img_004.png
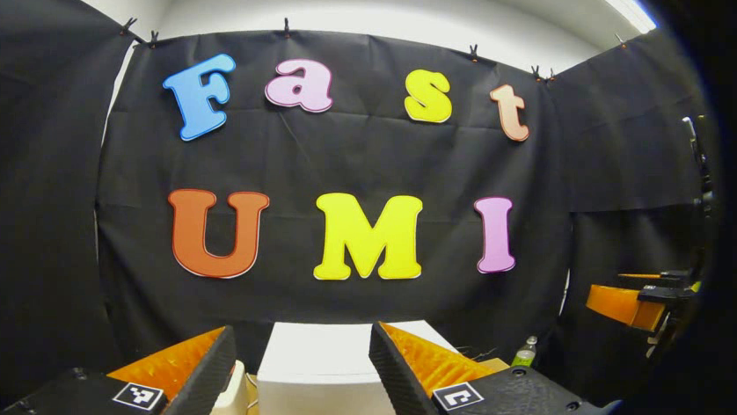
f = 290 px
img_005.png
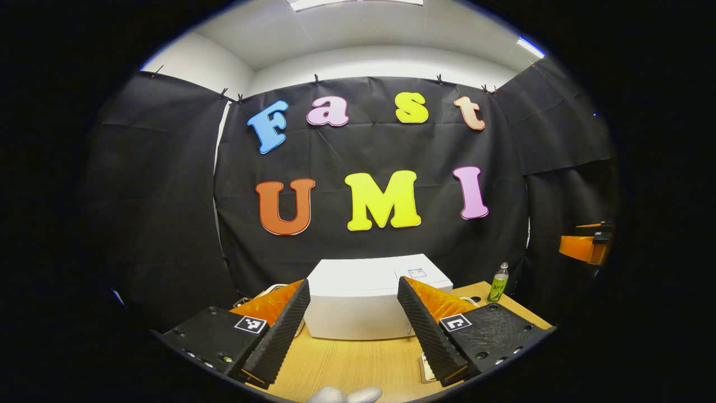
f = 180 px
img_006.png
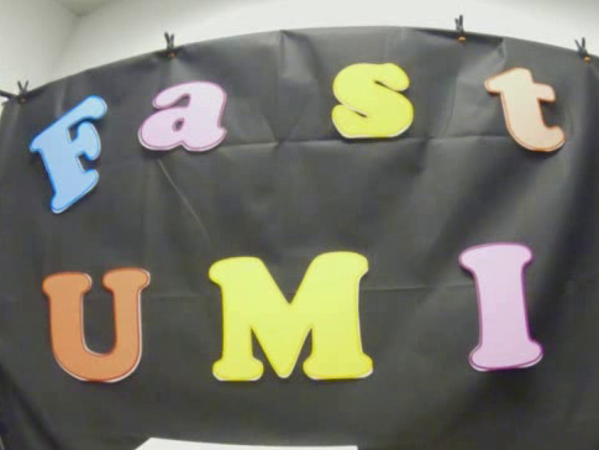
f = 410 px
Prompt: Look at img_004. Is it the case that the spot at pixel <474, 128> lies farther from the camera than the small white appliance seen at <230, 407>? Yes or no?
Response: yes

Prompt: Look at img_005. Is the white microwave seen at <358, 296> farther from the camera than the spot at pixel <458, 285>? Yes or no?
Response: no

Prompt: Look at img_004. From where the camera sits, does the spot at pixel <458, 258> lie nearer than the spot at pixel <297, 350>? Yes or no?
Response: no

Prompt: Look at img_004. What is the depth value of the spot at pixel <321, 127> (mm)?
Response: 799 mm

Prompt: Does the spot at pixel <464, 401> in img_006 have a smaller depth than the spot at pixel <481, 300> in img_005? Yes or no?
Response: no

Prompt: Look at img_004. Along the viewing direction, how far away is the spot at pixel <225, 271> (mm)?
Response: 686 mm

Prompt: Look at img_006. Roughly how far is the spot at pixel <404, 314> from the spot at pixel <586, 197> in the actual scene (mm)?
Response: 563 mm

